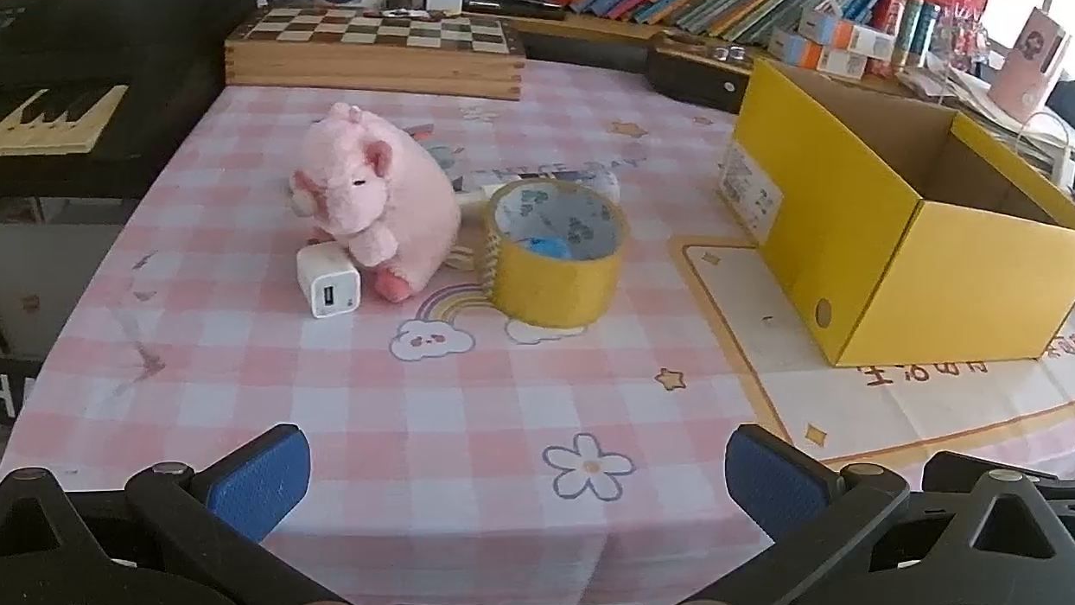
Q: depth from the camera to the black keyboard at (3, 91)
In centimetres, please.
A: 47.6 centimetres
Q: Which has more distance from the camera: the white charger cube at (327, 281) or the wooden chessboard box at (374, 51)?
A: the wooden chessboard box
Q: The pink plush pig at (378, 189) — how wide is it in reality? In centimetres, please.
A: 6.6 centimetres
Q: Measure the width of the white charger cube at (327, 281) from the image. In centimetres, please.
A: 3.3 centimetres
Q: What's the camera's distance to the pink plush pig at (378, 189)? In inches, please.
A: 12.1 inches
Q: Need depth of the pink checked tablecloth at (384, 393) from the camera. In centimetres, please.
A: 29.5 centimetres
